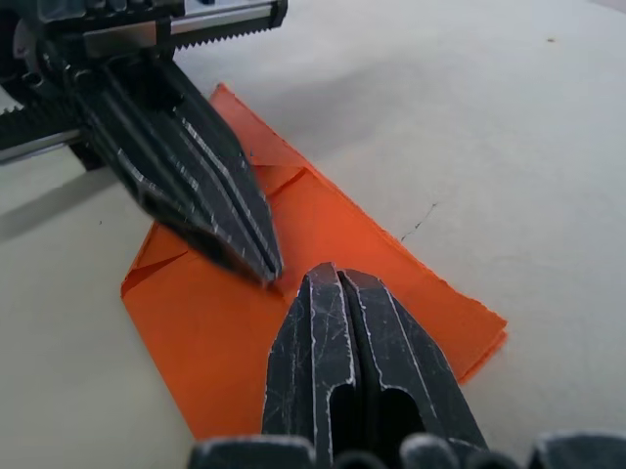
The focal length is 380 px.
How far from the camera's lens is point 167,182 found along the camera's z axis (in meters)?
0.103

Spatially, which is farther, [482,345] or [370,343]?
[482,345]

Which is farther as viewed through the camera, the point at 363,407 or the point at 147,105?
the point at 147,105

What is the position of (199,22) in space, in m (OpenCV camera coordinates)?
(-0.035, -0.065, 0.117)

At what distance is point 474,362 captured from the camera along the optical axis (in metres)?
0.094

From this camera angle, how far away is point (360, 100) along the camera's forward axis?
0.168 m

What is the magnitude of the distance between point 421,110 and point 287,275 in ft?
0.318

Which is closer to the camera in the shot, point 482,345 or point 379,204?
point 482,345

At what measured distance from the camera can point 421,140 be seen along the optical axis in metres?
0.151

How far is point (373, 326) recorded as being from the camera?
0.069 metres

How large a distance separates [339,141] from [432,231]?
0.174 ft

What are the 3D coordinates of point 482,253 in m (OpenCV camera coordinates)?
(0.052, 0.007, 0.117)

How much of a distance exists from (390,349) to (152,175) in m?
0.076

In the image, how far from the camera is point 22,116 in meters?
0.114

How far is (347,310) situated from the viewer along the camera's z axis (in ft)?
0.244

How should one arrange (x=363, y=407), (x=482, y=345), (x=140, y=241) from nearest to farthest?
(x=363, y=407), (x=482, y=345), (x=140, y=241)

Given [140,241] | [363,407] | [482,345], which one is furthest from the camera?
[140,241]

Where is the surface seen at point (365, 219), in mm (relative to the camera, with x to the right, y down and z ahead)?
(17, -4, 127)

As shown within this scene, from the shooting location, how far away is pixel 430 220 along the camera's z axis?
0.126 metres

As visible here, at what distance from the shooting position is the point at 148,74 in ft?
0.373

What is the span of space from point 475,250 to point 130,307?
4.18 inches

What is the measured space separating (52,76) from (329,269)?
0.100m

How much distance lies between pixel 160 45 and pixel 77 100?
2.8cm
